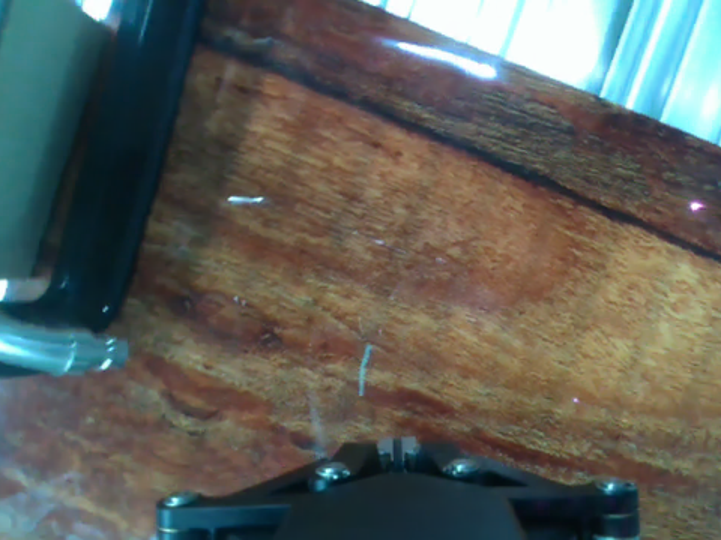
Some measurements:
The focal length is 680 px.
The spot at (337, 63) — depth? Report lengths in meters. 0.27 meters.
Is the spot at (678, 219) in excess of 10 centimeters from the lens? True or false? True.
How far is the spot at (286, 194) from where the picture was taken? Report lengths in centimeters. 28 centimeters.
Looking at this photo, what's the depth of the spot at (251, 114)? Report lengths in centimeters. 28 centimeters.
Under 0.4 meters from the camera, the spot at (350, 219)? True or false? True.
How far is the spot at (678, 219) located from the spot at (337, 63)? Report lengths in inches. 6 inches.
